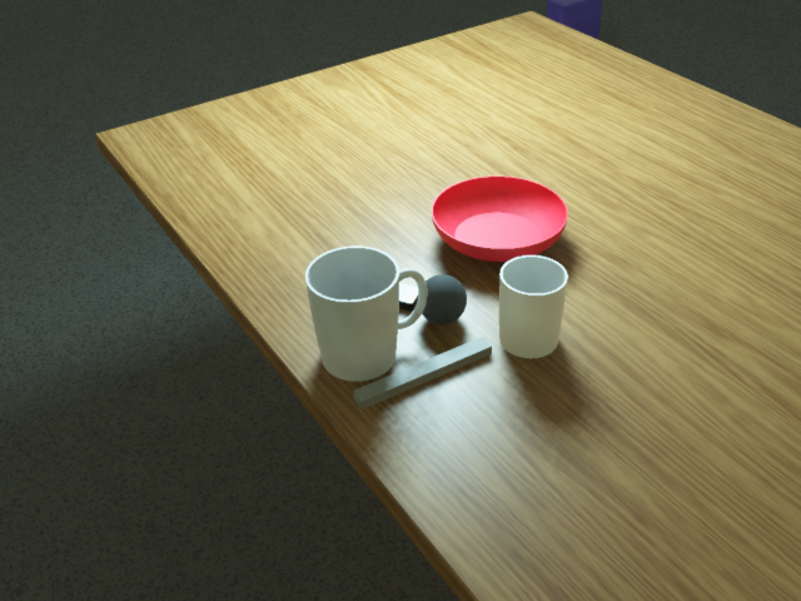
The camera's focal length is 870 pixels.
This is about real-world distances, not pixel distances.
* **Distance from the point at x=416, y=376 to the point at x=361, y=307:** 0.11 meters
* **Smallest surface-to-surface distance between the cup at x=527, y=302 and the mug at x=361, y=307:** 0.08 meters
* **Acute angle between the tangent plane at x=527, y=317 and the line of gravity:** 1°
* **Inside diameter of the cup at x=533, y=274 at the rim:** 0.07 meters
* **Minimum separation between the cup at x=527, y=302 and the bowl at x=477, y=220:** 0.08 meters
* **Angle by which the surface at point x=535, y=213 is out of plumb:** 53°
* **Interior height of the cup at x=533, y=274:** 0.09 meters
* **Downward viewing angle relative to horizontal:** 38°
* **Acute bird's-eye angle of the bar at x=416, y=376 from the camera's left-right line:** 30°
